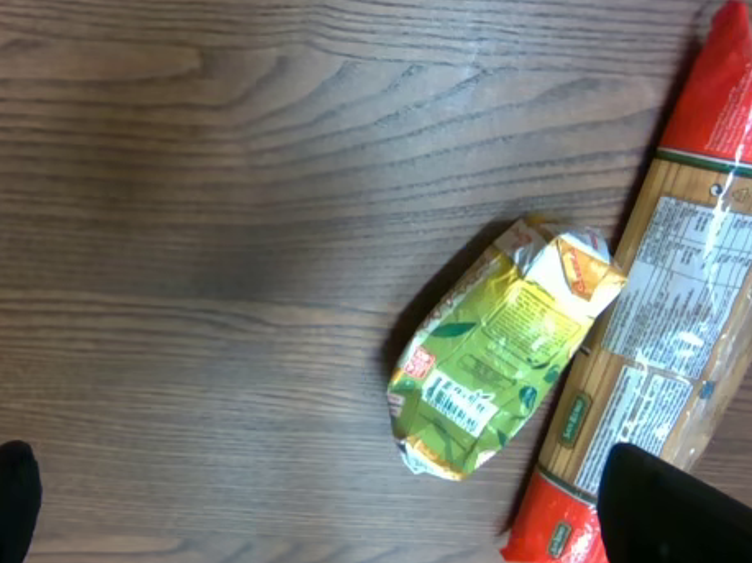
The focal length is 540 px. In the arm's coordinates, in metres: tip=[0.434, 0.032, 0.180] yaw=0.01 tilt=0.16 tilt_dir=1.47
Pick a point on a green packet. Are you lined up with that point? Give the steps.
Green packet: at (496, 340)
Spot straight below the gripper: (303, 241)
Error right in the picture ≈ 0.089 m
Error up in the picture ≈ -0.036 m
Picture right, in the arm's axes = (cos(yaw), sin(yaw)) = (cos(0.01), sin(0.01)) = (1.000, 0.010)
Picture up, in the arm's axes = (-sin(yaw), cos(yaw)) = (-0.010, 1.000)
Move = error right × picture right + error up × picture up = 0.089 × (1.000, 0.010) + (-0.036) × (-0.010, 1.000) = (0.089, -0.035) m
New position = tip + move = (0.434, 0.032) + (0.089, -0.035) = (0.523, -0.003) m
Distance to move = √(0.089² + (-0.035)²) = 0.096 m
Lined up (within 0.02 m)? 0.096 ≥ 0.02, so no
